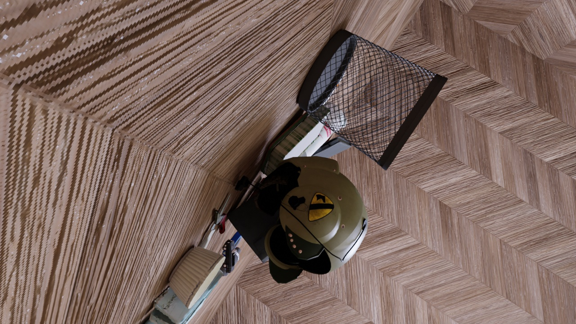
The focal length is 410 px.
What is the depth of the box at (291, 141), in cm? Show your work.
Edge pixels: (260, 171), (329, 109)
Actual size ≈ 21.9 cm
Size in pixels = sqrt((329 - 260)^2 + (171 - 109)^2) = 93 px
Depth = focal length * actual size / size in pixels = 410 * 21.9 / 93 = 96.5 cm
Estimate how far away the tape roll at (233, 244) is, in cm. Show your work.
Edge pixels: (241, 235), (222, 253)
Actual size ≈ 8.1 cm
Size in pixels = sqrt((241 - 222)^2 + (253 - 235)^2) = 26 px
Depth = focal length * actual size / size in pixels = 410 * 8.1 / 26 = 127.7 cm
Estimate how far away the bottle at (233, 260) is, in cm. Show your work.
Edge pixels: (240, 248), (223, 275)
Actual size ≈ 10.4 cm
Size in pixels = sqrt((240 - 223)^2 + (275 - 248)^2) = 32 px
Depth = focal length * actual size / size in pixels = 410 * 10.4 / 32 = 133.2 cm
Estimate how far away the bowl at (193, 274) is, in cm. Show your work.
Edge pixels: (221, 254), (185, 306)
Actual size ≈ 12.1 cm
Size in pixels = sqrt((221 - 185)^2 + (306 - 254)^2) = 63 px
Depth = focal length * actual size / size in pixels = 410 * 12.1 / 63 = 78.7 cm
